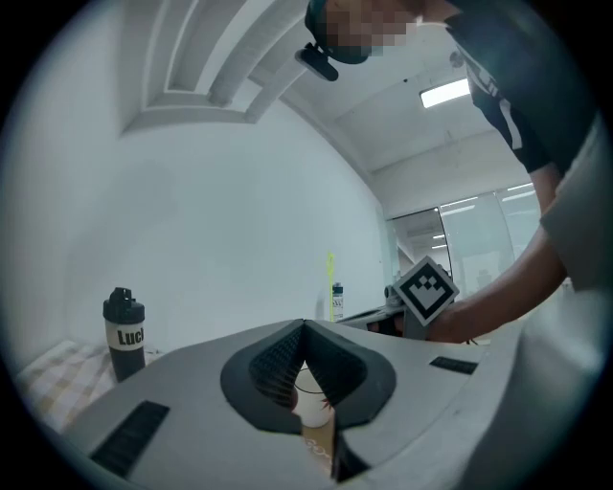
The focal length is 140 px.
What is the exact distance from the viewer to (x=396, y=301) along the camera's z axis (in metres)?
0.175

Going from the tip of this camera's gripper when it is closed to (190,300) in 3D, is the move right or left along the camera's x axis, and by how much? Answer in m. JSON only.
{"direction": "left", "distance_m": 0.387}

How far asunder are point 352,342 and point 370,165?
332.1 centimetres

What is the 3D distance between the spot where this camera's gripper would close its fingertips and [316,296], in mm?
728

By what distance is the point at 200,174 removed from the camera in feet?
1.498

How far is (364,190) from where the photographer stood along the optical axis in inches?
71.31

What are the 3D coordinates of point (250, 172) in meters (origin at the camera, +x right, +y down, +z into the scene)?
(-0.272, -0.346, 0.625)

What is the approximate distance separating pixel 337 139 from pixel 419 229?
9.072 feet

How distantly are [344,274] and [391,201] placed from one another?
2.258m

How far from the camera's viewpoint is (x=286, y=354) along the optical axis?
7.5 centimetres

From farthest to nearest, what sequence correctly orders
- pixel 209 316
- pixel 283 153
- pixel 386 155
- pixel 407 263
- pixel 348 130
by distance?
1. pixel 407 263
2. pixel 386 155
3. pixel 348 130
4. pixel 283 153
5. pixel 209 316

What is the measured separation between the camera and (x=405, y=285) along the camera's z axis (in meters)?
0.156

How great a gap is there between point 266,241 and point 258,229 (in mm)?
67

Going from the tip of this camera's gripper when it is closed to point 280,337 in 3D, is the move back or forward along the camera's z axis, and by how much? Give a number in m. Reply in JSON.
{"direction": "back", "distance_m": 0.036}

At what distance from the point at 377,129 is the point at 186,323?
3.062 meters

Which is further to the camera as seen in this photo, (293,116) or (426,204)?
(426,204)

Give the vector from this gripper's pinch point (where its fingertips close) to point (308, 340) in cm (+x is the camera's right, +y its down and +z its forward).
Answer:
(-0.7, 1.4, -1.9)

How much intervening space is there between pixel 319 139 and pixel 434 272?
148.4 centimetres

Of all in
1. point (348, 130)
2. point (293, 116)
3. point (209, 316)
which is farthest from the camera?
point (348, 130)

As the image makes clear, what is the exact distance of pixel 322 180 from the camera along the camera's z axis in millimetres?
1068

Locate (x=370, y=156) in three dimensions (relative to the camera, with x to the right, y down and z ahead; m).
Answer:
(1.223, -1.722, 2.425)

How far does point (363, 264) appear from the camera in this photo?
1.333 m

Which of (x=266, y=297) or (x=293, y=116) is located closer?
(x=266, y=297)

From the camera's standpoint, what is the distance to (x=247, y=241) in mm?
566

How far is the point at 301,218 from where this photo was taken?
0.822m

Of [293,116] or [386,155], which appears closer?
[293,116]

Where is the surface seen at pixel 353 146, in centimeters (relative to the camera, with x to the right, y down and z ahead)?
(84.2, -177.1, 225.0)
